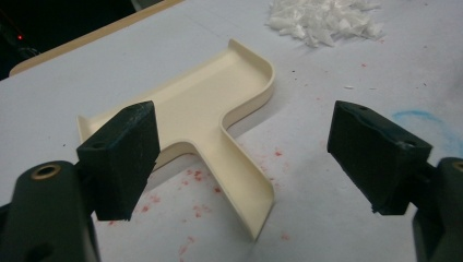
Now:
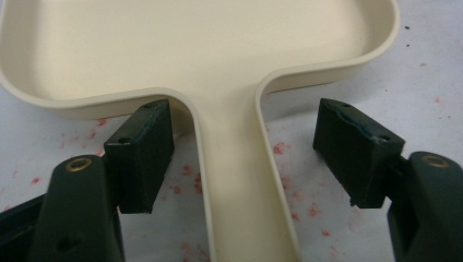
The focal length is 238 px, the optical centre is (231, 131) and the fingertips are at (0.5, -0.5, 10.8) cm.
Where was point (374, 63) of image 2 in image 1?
[279, 92]
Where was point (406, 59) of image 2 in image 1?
[296, 85]
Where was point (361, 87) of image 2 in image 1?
[275, 105]
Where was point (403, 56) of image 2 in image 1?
[294, 84]
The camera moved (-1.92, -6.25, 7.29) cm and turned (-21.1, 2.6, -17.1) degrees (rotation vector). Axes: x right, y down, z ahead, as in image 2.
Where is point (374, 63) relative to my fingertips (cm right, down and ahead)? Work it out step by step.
Same point in image 1: (279, 92)
Lens distortion: small
Without the rotation = (279, 92) rotated by (21.1, -2.6, 17.1) degrees = (298, 11)
Parallax in x = 298 - 374 = -76 px
Pixels from centre = 298 - 231 = 67 px
Depth = (focal length * move right - pixels from centre * move ahead) / parallax = (238 * (-1.92) - 67 * 7.29) / (-76) = (-456.96 - 488.43) / (-76) = -945.39 / (-76) = 12.4 cm
Right of the camera = (x - centre x) * depth / focal length = (374 - 231) * 12.4 / 238 = 7.5 cm
Down from the camera = (y - centre y) * depth / focal length = (63 - 131) * 12.4 / 238 = -3.5 cm
Offset = (right, down, depth) - fingertips = (7.5, -3.5, 12.4) - (0.5, -0.5, 10.8) = (7.0, -3.0, 1.6) cm
Between the fingers? no
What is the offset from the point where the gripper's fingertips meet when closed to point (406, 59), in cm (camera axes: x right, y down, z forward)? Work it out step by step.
Same point in image 1: (296, 85)
Lens distortion: small
Without the rotation = (296, 85) rotated by (21.1, -2.6, 17.1) degrees = (319, 9)
Parallax in x = 319 - 406 = -87 px
Pixels from centre = 319 - 231 = 88 px
Depth = (focal length * move right - pixels from centre * move ahead) / parallax = (238 * (-1.92) - 88 * 7.29) / (-87) = (-456.96 - 641.52) / (-87) = -1098.48 / (-87) = 12.6 cm
Right of the camera ~ 9.4 cm
Down from the camera ~ -3.9 cm
Offset = (right, down, depth) - fingertips = (9.4, -3.9, 12.6) - (0.5, -0.5, 10.8) = (8.9, -3.4, 1.8) cm
Between the fingers? no
